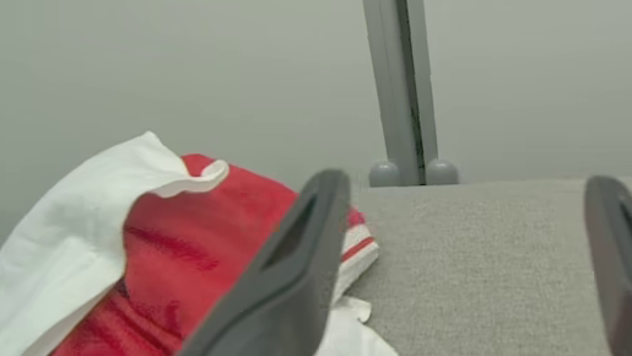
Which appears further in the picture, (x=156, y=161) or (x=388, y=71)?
(x=388, y=71)

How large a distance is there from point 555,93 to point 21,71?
0.641 m

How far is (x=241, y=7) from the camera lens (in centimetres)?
69.7

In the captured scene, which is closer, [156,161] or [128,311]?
[128,311]

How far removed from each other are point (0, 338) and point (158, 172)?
70mm

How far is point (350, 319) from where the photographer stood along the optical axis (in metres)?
0.267

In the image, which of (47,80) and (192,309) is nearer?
(192,309)

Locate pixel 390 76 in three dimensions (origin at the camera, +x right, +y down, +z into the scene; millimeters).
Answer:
(85, -118, 689)

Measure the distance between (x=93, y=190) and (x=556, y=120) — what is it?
55.2 centimetres

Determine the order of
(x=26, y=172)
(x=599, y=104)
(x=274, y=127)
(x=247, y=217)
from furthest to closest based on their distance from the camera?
(x=26, y=172) → (x=274, y=127) → (x=599, y=104) → (x=247, y=217)

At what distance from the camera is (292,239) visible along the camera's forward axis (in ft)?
0.312

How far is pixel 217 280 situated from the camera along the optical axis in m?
0.227

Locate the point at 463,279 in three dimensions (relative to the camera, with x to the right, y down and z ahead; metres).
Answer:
(0.077, 0.054, 0.311)

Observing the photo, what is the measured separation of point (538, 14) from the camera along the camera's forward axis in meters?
0.600

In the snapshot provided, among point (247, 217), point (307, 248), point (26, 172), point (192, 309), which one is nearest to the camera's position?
point (307, 248)

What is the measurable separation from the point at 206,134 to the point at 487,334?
575 mm

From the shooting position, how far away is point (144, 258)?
22.1cm

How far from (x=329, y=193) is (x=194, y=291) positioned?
0.131 meters

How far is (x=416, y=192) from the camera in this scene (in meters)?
0.436

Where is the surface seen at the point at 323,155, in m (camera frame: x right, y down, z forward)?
(0.010, -0.029, 0.758)

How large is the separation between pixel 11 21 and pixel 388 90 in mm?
446

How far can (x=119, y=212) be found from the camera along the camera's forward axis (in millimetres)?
215

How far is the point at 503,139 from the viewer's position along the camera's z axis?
0.680 metres
